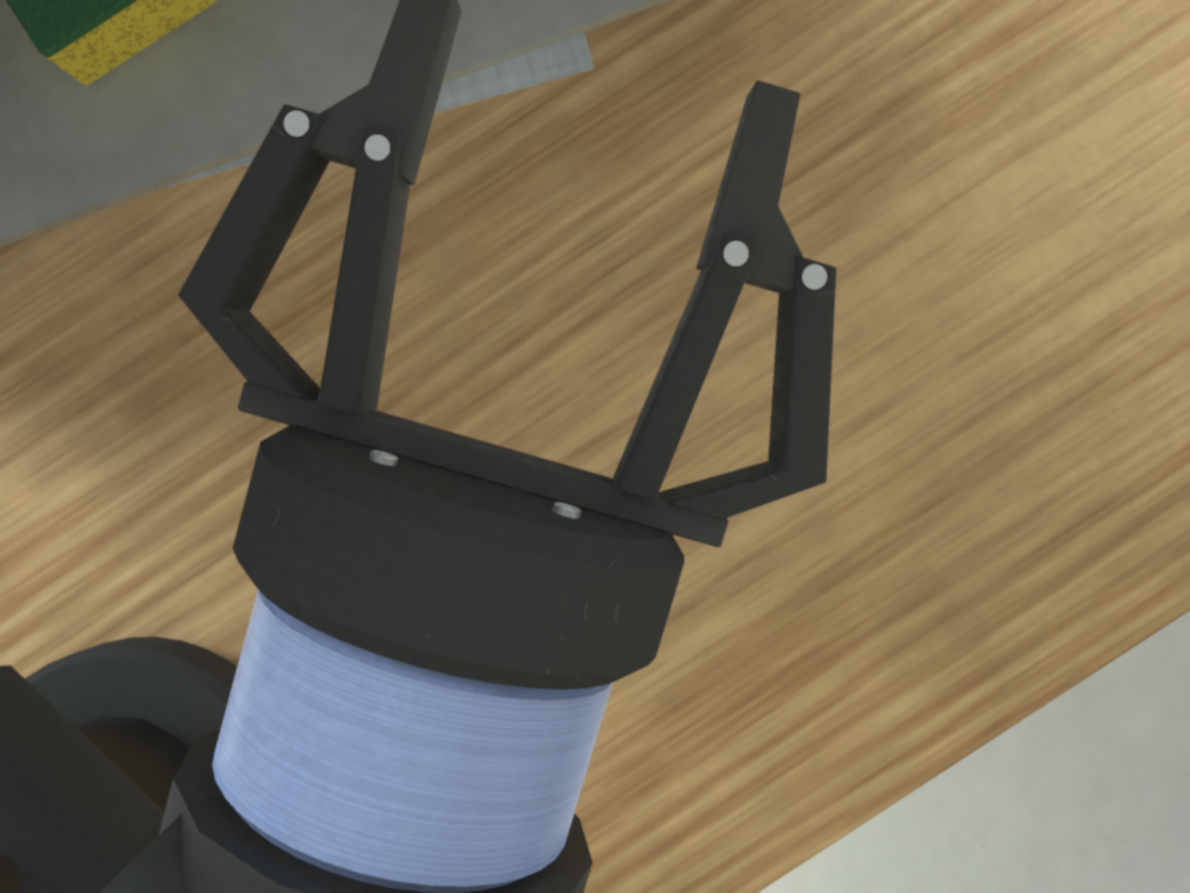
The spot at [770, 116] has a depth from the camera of 19.7 centimeters.
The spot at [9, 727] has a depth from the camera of 36.9 centimeters.
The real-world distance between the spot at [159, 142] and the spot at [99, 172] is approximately 3.1 centimeters.
